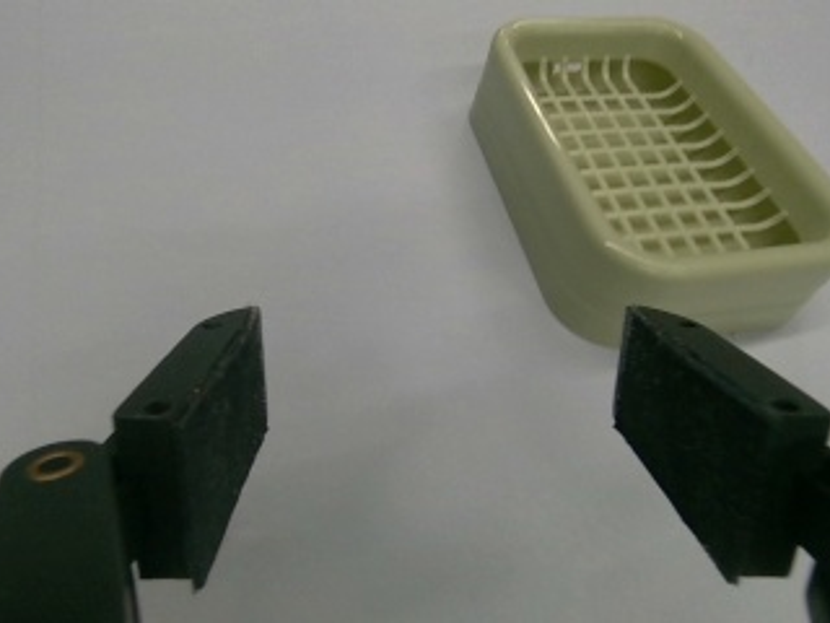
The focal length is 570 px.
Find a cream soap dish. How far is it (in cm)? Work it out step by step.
Position in the image: (665, 167)
Edge pixels: (496, 32), (768, 328)
Size in pixels = √((768 − 496)² + (328 − 32)²) = 402 px
Real size ≈ 13.2 cm
Depth = focal length × real size ÷ size in pixels = 570 × 13.2 ÷ 402 = 18.7 cm
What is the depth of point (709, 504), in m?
0.077
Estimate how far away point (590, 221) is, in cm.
15.0
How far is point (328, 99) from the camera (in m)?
0.220
